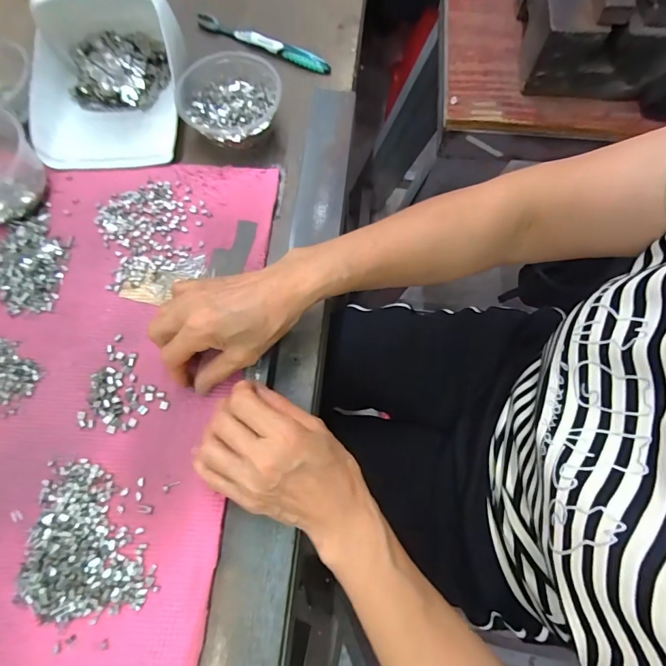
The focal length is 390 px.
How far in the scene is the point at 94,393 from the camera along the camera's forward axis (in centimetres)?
34.2

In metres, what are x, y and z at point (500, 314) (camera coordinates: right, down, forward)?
(0.224, -0.025, 0.526)

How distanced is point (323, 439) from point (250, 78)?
0.389 metres

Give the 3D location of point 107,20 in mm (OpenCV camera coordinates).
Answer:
(-246, -342, 431)

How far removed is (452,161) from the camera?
1.855ft

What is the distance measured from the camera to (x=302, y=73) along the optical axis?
476mm

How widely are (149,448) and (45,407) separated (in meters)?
0.102

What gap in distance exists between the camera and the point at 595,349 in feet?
0.832

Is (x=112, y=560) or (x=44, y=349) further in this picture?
(x=44, y=349)

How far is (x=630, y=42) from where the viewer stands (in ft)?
1.436

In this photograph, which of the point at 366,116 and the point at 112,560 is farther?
the point at 366,116

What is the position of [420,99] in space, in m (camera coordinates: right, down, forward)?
(0.176, -0.468, 0.792)

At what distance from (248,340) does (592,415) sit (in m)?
0.239

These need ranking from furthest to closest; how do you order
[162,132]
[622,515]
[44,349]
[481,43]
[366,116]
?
[366,116]
[481,43]
[162,132]
[44,349]
[622,515]

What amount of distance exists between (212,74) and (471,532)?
1.876ft

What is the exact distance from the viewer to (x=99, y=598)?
0.296 meters

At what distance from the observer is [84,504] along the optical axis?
12.47 inches

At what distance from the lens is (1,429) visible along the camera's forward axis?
34.0 centimetres

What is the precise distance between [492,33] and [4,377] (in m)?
0.705

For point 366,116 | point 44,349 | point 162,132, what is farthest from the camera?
point 366,116

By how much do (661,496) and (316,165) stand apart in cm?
39.7

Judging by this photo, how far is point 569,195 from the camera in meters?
0.286
